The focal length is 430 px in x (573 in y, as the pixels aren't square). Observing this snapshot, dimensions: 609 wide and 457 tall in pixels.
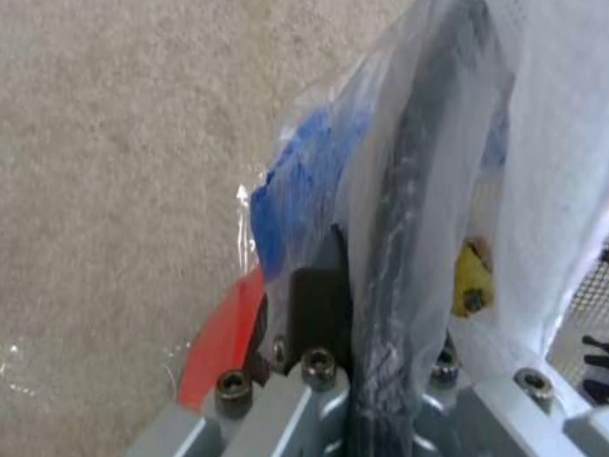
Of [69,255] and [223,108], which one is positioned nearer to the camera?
[69,255]

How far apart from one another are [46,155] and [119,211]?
66 mm

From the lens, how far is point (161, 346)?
353 mm

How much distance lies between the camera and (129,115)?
409 millimetres

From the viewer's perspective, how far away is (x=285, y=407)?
0.266ft

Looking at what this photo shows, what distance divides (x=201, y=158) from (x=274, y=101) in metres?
0.109

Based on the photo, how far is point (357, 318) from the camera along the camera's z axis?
96 mm

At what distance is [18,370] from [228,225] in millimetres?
190

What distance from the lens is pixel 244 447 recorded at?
0.073 m

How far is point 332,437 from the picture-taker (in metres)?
0.091

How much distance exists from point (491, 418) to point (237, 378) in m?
0.054

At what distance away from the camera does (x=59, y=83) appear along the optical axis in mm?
390

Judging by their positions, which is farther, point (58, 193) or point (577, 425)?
point (58, 193)

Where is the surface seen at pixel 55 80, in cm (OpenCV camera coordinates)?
(-22.1, -9.9, 38.9)

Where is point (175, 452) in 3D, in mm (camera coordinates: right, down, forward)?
(-23, 30, 75)

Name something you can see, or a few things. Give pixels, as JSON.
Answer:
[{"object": "slipper", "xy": [576, 121]}]

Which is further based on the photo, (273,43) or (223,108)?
(273,43)

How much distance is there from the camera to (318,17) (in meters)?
0.577
